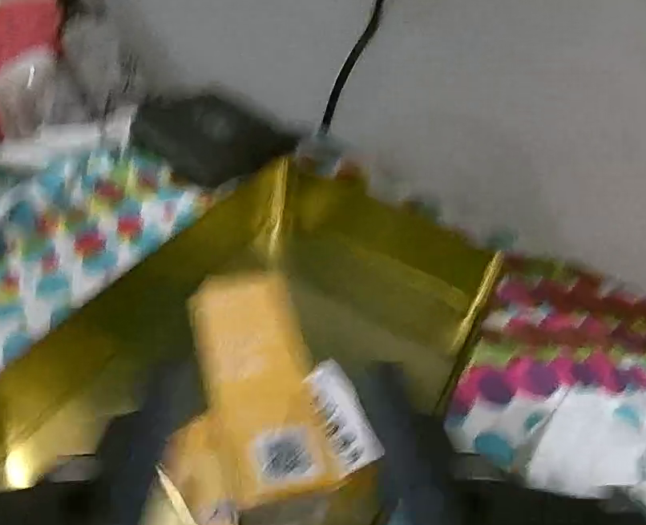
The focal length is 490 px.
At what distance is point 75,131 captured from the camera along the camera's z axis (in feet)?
1.205

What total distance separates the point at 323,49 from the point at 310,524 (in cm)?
34.0

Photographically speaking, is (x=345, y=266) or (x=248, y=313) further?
(x=345, y=266)

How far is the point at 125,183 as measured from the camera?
33.8 centimetres

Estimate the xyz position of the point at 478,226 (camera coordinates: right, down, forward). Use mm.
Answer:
(123, -28, 378)

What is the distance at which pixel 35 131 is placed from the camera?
1.146 ft

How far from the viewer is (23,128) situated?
1.144 feet

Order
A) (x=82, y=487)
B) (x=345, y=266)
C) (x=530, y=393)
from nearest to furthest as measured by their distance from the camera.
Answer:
1. (x=82, y=487)
2. (x=530, y=393)
3. (x=345, y=266)

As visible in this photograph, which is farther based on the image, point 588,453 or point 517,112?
point 517,112

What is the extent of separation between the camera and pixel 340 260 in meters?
0.318

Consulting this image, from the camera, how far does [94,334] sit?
21.4 centimetres

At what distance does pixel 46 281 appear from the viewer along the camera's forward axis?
0.891 feet

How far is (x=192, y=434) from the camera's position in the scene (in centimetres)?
18.3

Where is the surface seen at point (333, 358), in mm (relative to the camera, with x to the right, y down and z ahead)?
(6, 52, 262)

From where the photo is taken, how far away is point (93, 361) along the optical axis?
0.722 feet

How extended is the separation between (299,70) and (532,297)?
25.7cm

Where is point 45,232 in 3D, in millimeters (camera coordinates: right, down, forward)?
(-189, -20, 299)

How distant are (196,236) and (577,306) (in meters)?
0.264

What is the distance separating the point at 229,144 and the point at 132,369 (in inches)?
8.05

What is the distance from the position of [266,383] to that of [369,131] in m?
0.291

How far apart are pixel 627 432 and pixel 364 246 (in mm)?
197

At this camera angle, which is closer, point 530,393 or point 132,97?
point 530,393

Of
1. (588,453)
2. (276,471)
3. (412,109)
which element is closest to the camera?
(276,471)
